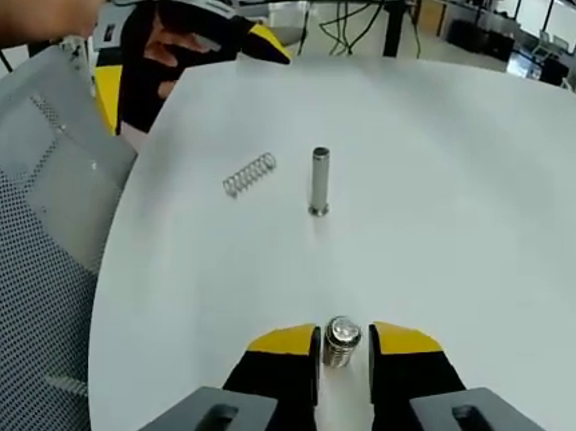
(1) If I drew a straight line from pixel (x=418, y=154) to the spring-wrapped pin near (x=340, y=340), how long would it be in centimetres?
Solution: 23.0
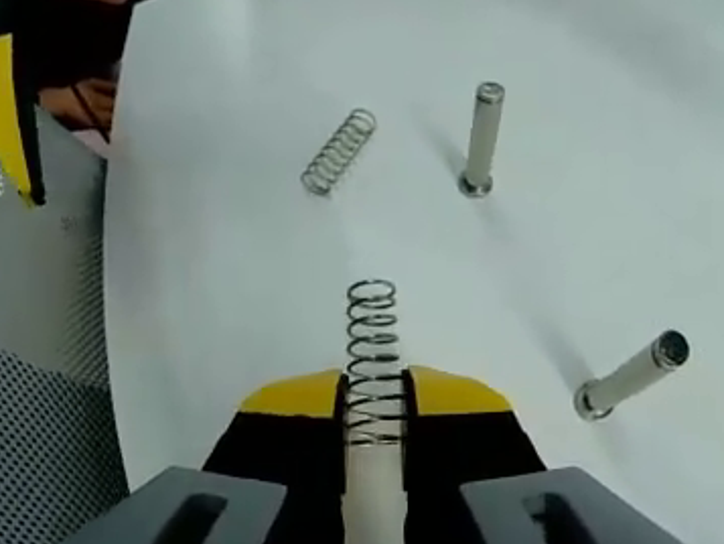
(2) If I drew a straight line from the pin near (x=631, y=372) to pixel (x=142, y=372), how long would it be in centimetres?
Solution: 18.1
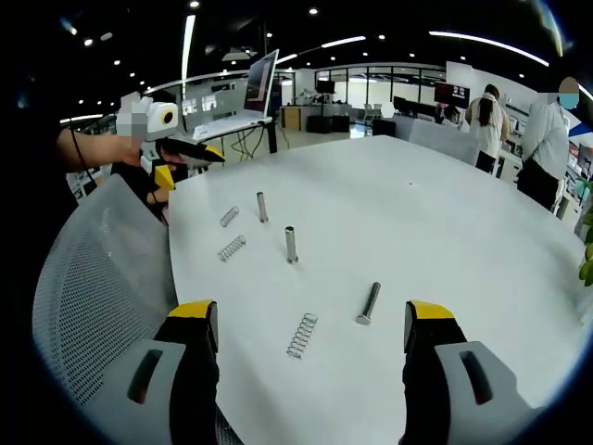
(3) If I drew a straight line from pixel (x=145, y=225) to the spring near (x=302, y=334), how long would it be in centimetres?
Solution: 33.8
